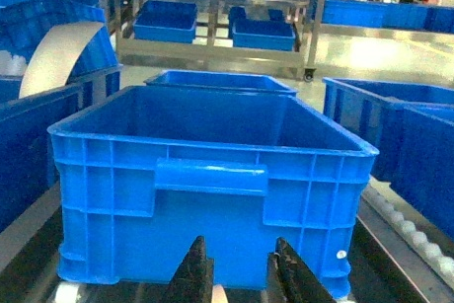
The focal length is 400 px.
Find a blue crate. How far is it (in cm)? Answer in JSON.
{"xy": [164, 166], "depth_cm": 35.3}
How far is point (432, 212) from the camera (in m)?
0.63
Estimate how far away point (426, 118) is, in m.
0.65
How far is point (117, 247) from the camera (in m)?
0.40
